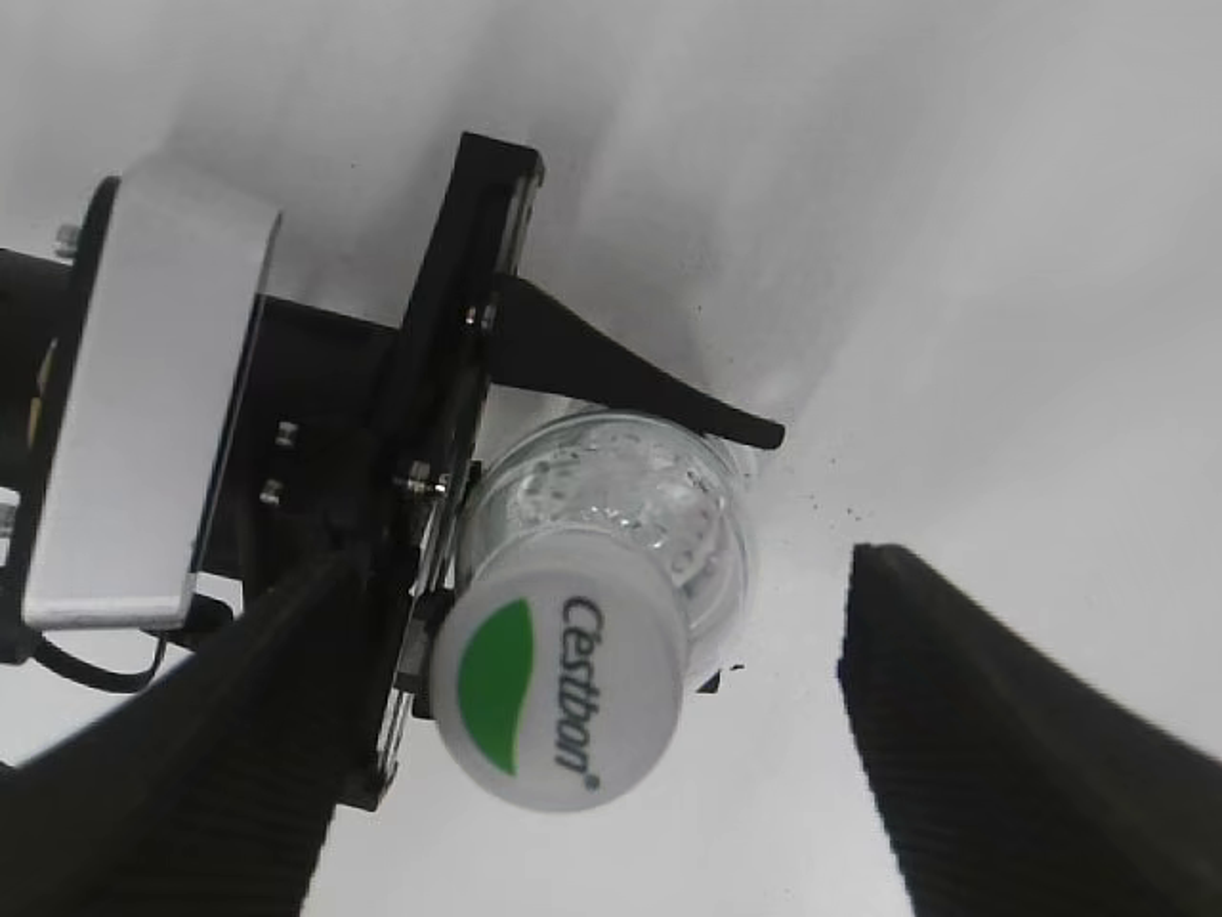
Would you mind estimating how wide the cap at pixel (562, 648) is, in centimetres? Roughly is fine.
approx. 3cm
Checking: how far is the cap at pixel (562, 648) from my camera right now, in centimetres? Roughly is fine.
approx. 11cm
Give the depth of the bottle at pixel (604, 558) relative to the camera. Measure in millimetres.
approx. 113mm
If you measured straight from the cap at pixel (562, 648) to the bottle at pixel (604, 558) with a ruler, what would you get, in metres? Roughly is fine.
approx. 0.01m
